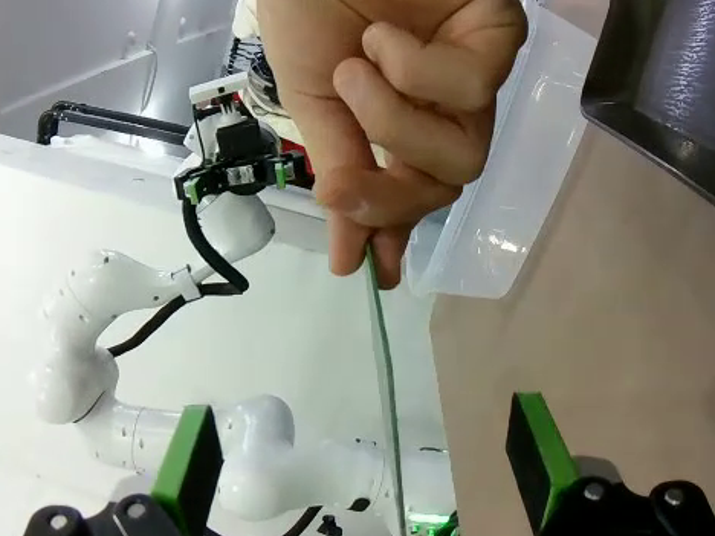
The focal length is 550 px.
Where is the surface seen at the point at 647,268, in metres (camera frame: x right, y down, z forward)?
(0.203, 0.001, 0.350)

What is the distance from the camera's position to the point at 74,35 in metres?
2.540

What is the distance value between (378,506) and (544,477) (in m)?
0.773

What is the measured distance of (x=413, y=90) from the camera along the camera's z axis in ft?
0.572

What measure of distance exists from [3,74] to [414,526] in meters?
2.414

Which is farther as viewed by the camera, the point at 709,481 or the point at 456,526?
the point at 456,526

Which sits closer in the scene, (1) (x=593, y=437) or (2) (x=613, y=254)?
(1) (x=593, y=437)

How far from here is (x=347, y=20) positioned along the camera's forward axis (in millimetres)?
190

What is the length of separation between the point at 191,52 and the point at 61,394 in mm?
4639

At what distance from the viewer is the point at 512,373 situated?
0.524 meters

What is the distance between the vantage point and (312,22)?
18.9 centimetres

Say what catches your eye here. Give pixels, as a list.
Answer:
- PCB (387, 364)

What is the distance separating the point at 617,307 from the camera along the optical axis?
375mm

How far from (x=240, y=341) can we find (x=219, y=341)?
8.4cm

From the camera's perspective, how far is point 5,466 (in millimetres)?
2599

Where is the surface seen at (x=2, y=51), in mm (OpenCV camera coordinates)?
(-1549, -935, 1917)

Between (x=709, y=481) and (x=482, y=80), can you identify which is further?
(x=709, y=481)

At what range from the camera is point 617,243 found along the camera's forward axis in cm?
39.8
